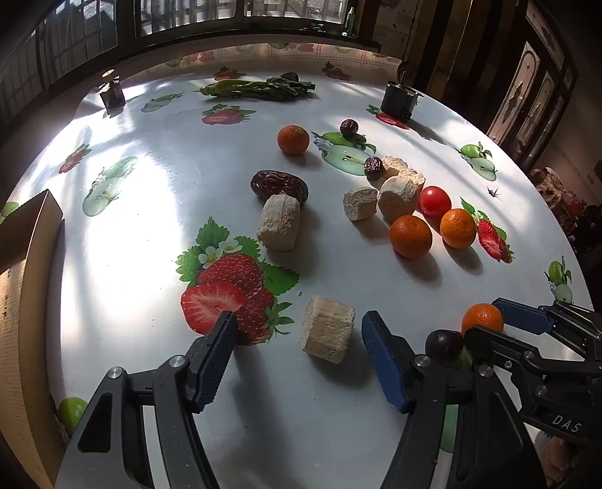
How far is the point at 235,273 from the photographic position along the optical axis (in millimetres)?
142

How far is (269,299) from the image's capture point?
13.5 cm

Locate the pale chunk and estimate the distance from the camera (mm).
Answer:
(327,329), 102 mm

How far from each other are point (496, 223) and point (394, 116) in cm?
24.5

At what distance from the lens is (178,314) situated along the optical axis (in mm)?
122

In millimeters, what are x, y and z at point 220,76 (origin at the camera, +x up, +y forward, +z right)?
(402, 390, -181)

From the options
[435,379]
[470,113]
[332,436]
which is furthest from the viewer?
[470,113]

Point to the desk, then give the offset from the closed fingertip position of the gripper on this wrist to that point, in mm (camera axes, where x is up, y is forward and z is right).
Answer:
[150, 187], offset (96, 46, -140)

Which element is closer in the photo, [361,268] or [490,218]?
[361,268]

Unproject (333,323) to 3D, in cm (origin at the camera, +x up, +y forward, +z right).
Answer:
(-3.2, 10.3, 1.5)

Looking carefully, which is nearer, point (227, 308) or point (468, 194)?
point (227, 308)

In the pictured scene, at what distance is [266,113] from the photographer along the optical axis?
0.274 metres

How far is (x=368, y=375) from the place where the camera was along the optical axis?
115 millimetres

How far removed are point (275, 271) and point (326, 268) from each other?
34mm

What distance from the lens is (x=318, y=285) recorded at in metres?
0.144

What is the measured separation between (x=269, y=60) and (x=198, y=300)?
1.880ft

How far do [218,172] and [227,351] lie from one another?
0.157m

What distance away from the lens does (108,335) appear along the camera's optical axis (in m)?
0.105

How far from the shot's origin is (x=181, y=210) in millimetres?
166
